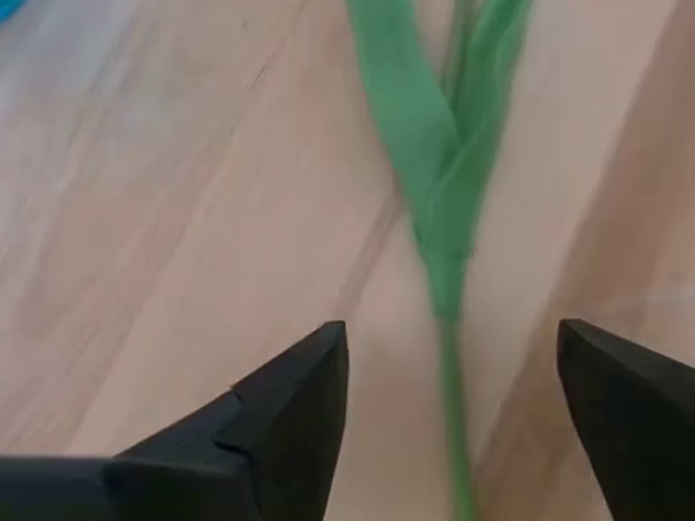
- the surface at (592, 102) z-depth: 5.0 inches
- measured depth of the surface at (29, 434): 5.6 inches
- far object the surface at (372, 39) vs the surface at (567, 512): the surface at (372, 39)
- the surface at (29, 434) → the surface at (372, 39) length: 5.3 inches
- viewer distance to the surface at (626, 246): 4.7 inches
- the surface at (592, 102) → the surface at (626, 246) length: 1.5 inches
